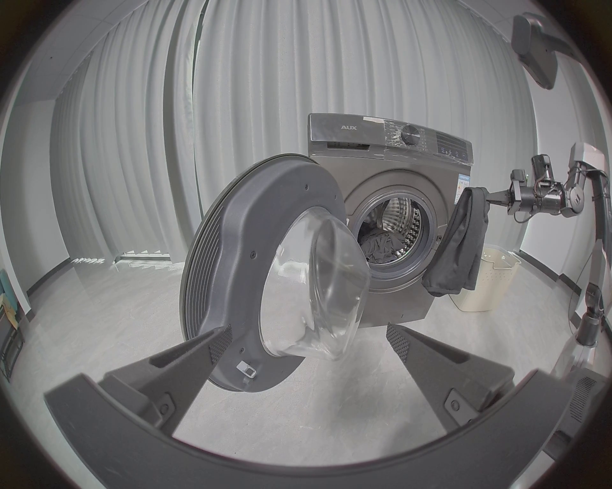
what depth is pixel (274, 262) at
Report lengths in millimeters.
The range from the camera to pixel (274, 262) is 198 millimeters.
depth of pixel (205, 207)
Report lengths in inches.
Pixel (205, 207) has a depth from the camera of 40.5 inches.
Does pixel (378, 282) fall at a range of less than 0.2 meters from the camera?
No
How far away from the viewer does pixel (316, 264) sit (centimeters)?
Pixel (316, 264) has a depth from the camera of 22.5 centimeters.
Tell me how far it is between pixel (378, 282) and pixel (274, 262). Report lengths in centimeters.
Straight-line distance, pixel (378, 282) to pixel (274, 262): 52.3 centimeters.
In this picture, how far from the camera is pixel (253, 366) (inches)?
Pixel (253, 366) lies at roughly 7.6 inches from the camera.
